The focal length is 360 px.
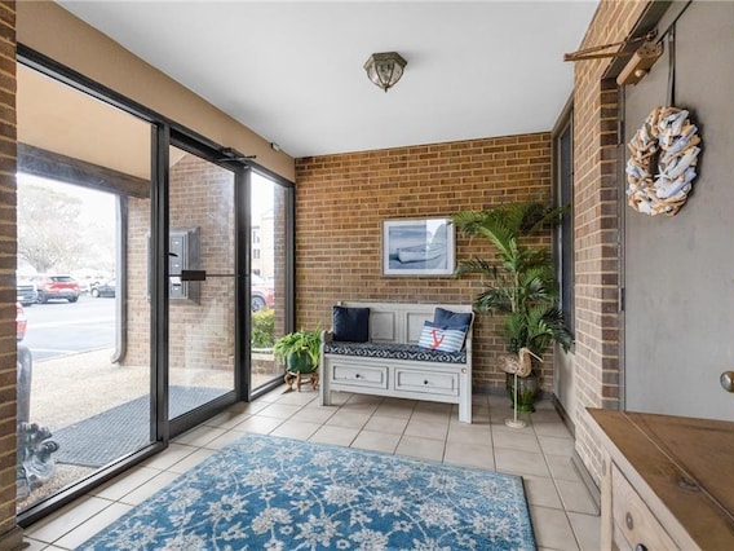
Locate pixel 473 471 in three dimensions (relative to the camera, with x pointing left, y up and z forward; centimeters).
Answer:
(-65, -120, 224)

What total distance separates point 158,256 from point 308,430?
170 cm

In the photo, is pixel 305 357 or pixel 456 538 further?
pixel 305 357

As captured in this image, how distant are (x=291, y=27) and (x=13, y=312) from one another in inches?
79.0

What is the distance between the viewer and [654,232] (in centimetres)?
155

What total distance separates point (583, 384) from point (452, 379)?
41.1 inches

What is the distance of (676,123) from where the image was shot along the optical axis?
1252mm

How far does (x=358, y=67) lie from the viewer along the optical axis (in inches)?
97.5

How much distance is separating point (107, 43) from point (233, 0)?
0.86m

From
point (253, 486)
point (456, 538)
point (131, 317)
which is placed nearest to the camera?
point (456, 538)

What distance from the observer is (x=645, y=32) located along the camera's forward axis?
1.59m

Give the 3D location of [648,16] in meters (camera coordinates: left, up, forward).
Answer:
(-1.13, 1.05, 1.50)

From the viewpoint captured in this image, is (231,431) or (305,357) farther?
(305,357)

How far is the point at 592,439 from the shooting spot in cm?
205

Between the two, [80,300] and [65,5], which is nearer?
[65,5]

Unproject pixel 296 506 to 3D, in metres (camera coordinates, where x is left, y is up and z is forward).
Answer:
(0.37, -1.20, 1.88)

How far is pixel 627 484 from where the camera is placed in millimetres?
725

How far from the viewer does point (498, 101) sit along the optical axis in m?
3.00

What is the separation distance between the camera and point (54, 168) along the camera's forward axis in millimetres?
1976

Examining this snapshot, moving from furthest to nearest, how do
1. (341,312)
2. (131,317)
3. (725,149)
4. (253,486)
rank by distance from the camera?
(341,312)
(131,317)
(253,486)
(725,149)

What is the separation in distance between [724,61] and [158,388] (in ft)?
10.5

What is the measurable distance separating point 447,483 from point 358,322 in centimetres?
187

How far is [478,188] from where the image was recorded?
3.80 meters
